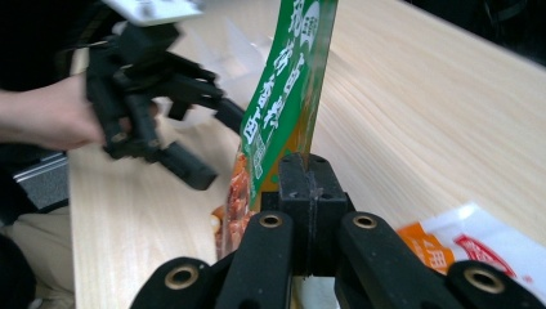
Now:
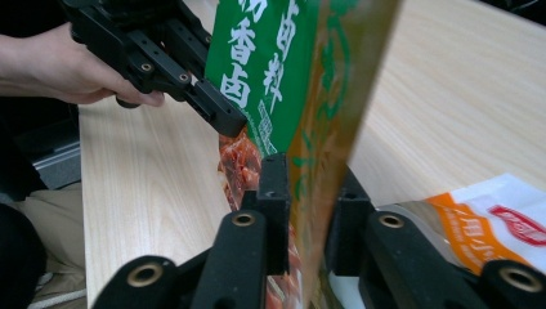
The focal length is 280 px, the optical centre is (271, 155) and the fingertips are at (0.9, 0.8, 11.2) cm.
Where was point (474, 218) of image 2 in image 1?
[440, 249]
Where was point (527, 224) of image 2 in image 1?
[486, 254]
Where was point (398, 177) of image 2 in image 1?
[374, 206]
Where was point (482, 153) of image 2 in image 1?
[450, 183]
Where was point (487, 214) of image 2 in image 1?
[452, 244]
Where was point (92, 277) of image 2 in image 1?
[81, 307]
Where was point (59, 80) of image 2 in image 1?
[47, 131]
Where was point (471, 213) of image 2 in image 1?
[438, 244]
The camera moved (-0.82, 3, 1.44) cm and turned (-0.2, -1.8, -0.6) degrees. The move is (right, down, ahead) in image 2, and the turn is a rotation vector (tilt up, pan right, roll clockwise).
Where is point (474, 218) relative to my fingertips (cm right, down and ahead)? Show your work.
In image 1: (440, 249)
Lens distortion: small
With the camera's turn undone = (440, 249) rotated by (0.2, 1.8, 0.6) degrees = (451, 252)
Shift in y = 252 - 218 = 34 px
Pixels from centre = 252 - 155 = 97 px
Depth = (focal length * move down - pixels from centre * move ahead) / shift = (280 * 3 - 97 * 1.44) / 34 = (840 - 139.68) / 34 = 700.32 / 34 = 20.6 cm
Right of the camera ≈ 15.1 cm
Down from the camera ≈ 4.7 cm
Offset = (right, down, depth) - fingertips = (15.1, 4.7, 20.6) - (0.9, 0.8, 11.2) = (14.2, 3.9, 9.4) cm
Would the fingertips close on that exact spot? no
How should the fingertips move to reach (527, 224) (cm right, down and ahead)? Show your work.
In image 1: (486, 254)
Lens distortion: small
With the camera's turn undone = (486, 254) rotated by (0.2, 1.8, 0.6) degrees = (499, 258)
Shift in y = 258 - 224 = 34 px
Pixels from centre = 258 - 155 = 103 px
Depth = (focal length * move down - pixels from centre * move ahead) / shift = (280 * 3 - 103 * 1.44) / 34 = (840 - 148.32) / 34 = 691.68 / 34 = 20.3 cm
Right of the camera ≈ 18.7 cm
Down from the camera ≈ 5.1 cm
Offset = (right, down, depth) - fingertips = (18.7, 5.1, 20.3) - (0.9, 0.8, 11.2) = (17.8, 4.3, 9.1) cm
Would the fingertips close on that exact spot? no
